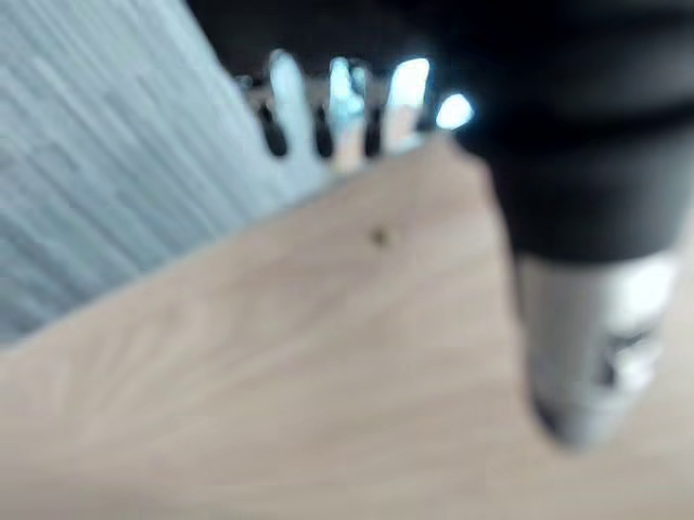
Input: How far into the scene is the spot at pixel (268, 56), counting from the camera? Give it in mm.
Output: 74 mm, roughly.
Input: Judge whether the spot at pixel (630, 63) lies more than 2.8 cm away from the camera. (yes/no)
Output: Yes.
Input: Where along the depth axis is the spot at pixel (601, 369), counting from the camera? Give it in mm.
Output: Looks like 116 mm.
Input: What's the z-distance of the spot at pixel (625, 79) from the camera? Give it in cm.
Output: The depth is 5.0 cm.
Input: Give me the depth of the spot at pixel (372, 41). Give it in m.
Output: About 0.065 m from the camera.
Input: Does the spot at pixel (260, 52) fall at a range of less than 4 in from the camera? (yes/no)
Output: Yes.
